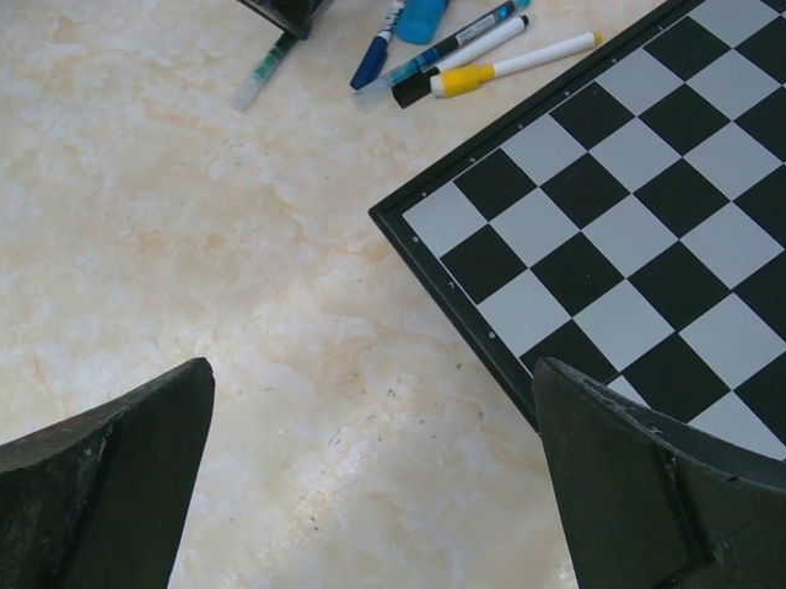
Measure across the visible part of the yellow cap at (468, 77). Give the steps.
True size ≈ 4.2 cm
Opposite edges: (432, 88), (493, 71)
Apparent size = √((493 − 432)² + (88 − 71)²) = 63 px
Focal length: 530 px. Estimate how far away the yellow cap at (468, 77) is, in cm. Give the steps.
Distance = focal length × true size ÷ apparent size = 530 × 4.2 ÷ 63 = 35.3 cm
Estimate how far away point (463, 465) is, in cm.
28.6
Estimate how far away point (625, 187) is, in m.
0.295
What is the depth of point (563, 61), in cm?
35.0
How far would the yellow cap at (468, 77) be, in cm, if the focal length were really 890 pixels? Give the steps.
Distance = focal length × true size ÷ apparent size = 890 × 4.2 ÷ 63 = 59.3 cm
